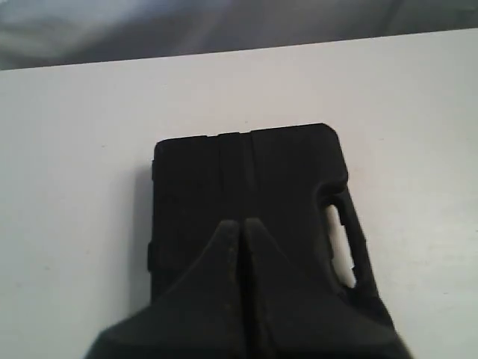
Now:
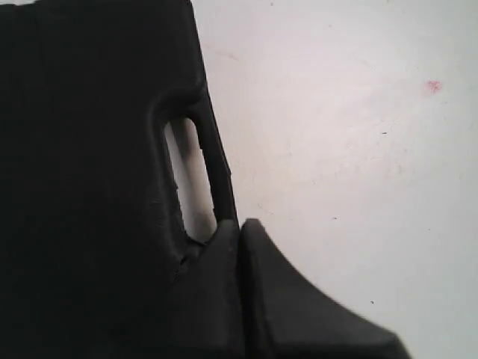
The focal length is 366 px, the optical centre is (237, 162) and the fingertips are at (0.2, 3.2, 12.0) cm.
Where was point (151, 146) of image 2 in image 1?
[316, 214]
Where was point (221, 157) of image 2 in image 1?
[359, 228]
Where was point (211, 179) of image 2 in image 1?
[352, 245]
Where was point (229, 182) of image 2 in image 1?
[365, 246]
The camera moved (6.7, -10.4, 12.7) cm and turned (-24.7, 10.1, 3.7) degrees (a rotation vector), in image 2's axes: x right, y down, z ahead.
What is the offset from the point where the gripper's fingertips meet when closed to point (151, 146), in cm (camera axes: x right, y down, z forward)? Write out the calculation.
Match in image 1: (316, 214)
Lens distortion: small
With the camera's turn undone = (316, 214) rotated by (24.7, -10.1, -3.7) degrees = (249, 50)
Disparity in x = 249 - 151 = 98 px
Pixels from centre = 249 - 237 = 12 px
Depth = (focal length * move right - pixels from centre * move ahead) / disparity = (366 * 6.7 - 12 * 12.7) / 98 = (2452.2 - 152.4) / 98 = 2299.8 / 98 = 23.5 cm
Right of the camera = (x - centre x) * depth / focal length = (151 - 237) * 23.5 / 366 = -5.5 cm
Down from the camera = (y - centre y) * depth / focal length = (146 - 162) * 23.5 / 366 = -1.0 cm
From the fingertips = (right, down, depth) - fingertips = (-5.5, -1.0, 23.5) - (0.2, 3.2, 12.0) = (-5.7, -4.2, 11.5) cm
Between the fingers? no
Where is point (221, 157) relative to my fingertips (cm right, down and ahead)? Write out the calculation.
Match in image 1: (359, 228)
Lens distortion: small
With the camera's turn undone = (359, 228) rotated by (24.7, -10.1, -3.7) degrees = (290, 62)
Disparity in y = 62 - 157 = -95 px
Pixels from centre = 62 - 162 = -100 px
Depth = (focal length * move down - pixels from centre * move ahead) / disparity = (366 * (-10.4) - (-100) * 12.7) / (-95) = (-3806.4 - (-1270)) / (-95) = -2536.4 / (-95) = 26.7 cm
Right of the camera = (x - centre x) * depth / focal length = (221 - 237) * 26.7 / 366 = -1.2 cm
Down from the camera = (y - centre y) * depth / focal length = (157 - 162) * 26.7 / 366 = -0.4 cm
From the fingertips = (right, down, depth) - fingertips = (-1.2, -0.4, 26.7) - (0.2, 3.2, 12.0) = (-1.4, -3.6, 14.7) cm
Between the fingers? no
